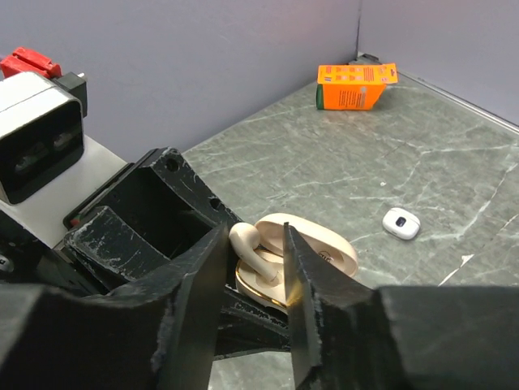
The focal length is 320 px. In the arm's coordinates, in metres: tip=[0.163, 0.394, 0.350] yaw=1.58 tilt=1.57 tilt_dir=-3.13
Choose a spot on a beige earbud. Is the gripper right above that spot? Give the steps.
Beige earbud: at (244, 235)
Spot straight below the gripper: (258, 246)
Gap right in the picture ~ -0.006 m
Gap up in the picture ~ 0.004 m
Picture right, in the arm's axes = (cos(yaw), sin(yaw)) = (cos(1.58), sin(1.58)) = (-0.009, 1.000)
Picture up, in the arm's axes = (-sin(yaw), cos(yaw)) = (-1.000, -0.009)
Move = gap right * picture right + gap up * picture up = -0.006 * (-0.009, 1.000) + 0.004 * (-1.000, -0.009) = (-0.004, -0.006) m
Goal = tip + move = (0.163, 0.394) + (-0.004, -0.006) = (0.159, 0.388) m
Length of the move = sqrt((-0.004)**2 + (-0.006)**2) = 0.007 m
Lined up (within 0.02 m)? 0.007 < 0.02, so yes
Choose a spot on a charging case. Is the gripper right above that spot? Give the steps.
Charging case: at (336, 251)
Spot straight below the gripper: (258, 246)
Gap right in the picture ~ 0.037 m
Gap up in the picture ~ -0.007 m
Picture right, in the arm's axes = (cos(yaw), sin(yaw)) = (cos(1.58), sin(1.58)) = (-0.009, 1.000)
Picture up, in the arm's axes = (-sin(yaw), cos(yaw)) = (-1.000, -0.009)
Move = gap right * picture right + gap up * picture up = 0.037 * (-0.009, 1.000) + (-0.007) * (-1.000, -0.009) = (0.007, 0.037) m
Goal = tip + move = (0.163, 0.394) + (0.007, 0.037) = (0.170, 0.431) m
Length of the move = sqrt(0.007**2 + 0.037**2) = 0.038 m
Lined up (within 0.02 m)? 0.038 >= 0.02, so no
